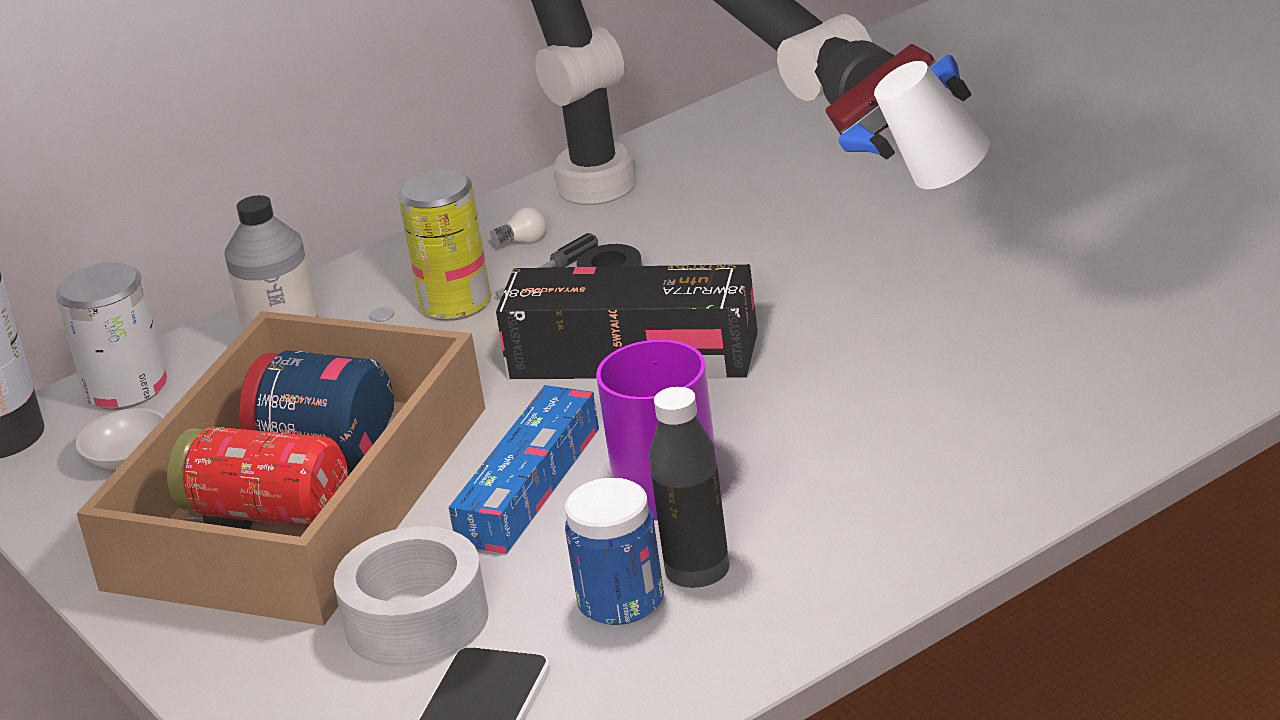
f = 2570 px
Give me the range from the camera to the bowl at 116,436. Measure in m.
2.19 m

How far into the scene is the spot at 1097,634, counting from the camera? Measure in m.
2.82 m

For this image, determine the depth of the can at 444,244. Measure in m.
2.25 m

Find the distance between the spot at 513,229 and the camera. Measure in m.
2.38 m

depth from camera for the cup at 929,126
Measure in m.
1.99 m

The spot at 212,306 and the spot at 139,388: which of them is farther from the lens?
the spot at 212,306

